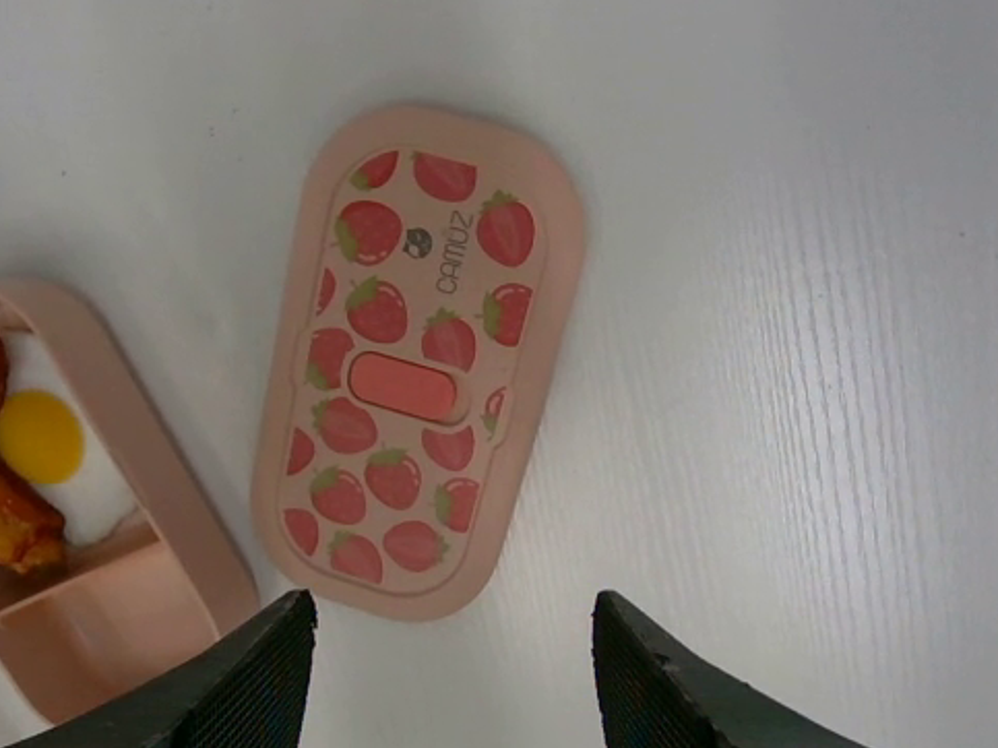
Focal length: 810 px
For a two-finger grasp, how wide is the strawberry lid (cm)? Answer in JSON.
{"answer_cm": 10.3}

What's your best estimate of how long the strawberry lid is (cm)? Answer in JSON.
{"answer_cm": 18.8}

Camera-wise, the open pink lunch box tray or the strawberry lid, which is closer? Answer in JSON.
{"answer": "strawberry lid"}

